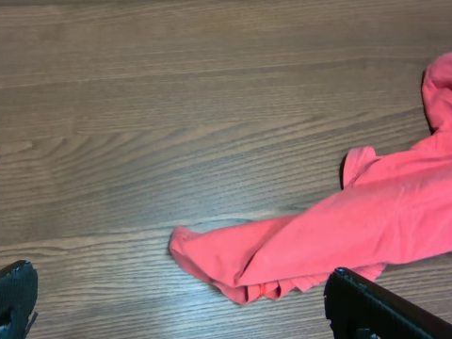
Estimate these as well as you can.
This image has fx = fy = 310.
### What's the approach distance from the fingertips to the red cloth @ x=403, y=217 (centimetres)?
18.9 centimetres.

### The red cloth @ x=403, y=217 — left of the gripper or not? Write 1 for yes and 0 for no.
0

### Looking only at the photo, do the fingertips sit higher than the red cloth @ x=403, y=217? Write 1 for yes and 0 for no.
0.

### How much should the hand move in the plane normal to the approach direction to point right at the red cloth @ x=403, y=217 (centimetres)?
22.7 centimetres right and 10.9 centimetres down.

